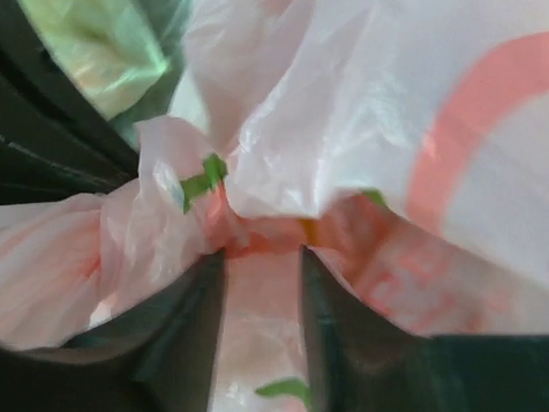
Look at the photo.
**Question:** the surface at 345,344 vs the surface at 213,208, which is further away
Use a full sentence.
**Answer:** Checking the surface at 345,344 against the surface at 213,208, the farther from the camera turns out to be the surface at 213,208.

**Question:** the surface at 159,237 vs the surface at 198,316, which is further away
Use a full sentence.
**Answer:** Checking the surface at 159,237 against the surface at 198,316, the farther from the camera turns out to be the surface at 159,237.

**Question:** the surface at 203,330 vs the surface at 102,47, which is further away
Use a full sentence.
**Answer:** Checking the surface at 203,330 against the surface at 102,47, the farther from the camera turns out to be the surface at 102,47.

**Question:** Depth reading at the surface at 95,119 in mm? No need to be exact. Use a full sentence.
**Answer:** Seen from the camera, the surface at 95,119 lies at a depth of 155 mm.

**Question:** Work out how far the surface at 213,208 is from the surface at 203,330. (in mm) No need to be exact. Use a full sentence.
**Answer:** The estimated distance from the surface at 203,330 to the surface at 213,208 is 40 mm.

